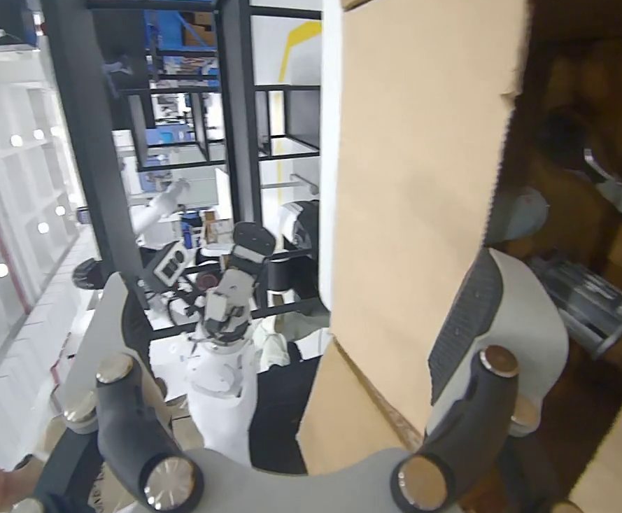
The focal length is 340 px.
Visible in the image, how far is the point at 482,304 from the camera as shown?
8.0cm

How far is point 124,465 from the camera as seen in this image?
6.5cm

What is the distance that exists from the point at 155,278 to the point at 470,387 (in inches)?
16.02

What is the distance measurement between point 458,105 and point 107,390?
0.473ft

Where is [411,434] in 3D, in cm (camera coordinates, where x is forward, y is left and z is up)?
(20.0, -5.9, -10.6)

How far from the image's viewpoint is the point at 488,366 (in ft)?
0.22

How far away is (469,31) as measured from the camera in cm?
11.3

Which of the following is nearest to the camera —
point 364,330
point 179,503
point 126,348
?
point 179,503

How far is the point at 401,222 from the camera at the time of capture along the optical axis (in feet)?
0.57

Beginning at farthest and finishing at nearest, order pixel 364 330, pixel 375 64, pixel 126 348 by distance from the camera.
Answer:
1. pixel 364 330
2. pixel 375 64
3. pixel 126 348

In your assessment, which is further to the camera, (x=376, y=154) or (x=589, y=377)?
(x=589, y=377)

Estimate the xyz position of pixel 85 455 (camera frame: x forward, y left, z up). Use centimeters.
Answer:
(7.6, 5.0, -4.5)

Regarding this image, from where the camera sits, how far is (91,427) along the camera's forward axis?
0.254ft

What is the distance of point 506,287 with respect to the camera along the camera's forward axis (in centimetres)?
7.8

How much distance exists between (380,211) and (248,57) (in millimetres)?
623

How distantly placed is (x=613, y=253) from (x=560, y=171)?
0.06m

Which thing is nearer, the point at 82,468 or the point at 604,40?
the point at 82,468

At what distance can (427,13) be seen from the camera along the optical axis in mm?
126

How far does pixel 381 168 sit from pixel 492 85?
7.4cm

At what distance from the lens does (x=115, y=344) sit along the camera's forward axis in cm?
9.0

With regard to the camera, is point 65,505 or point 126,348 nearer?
point 65,505

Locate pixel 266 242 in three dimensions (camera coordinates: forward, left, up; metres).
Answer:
(0.423, 0.055, 0.012)

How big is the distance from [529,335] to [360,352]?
175 millimetres
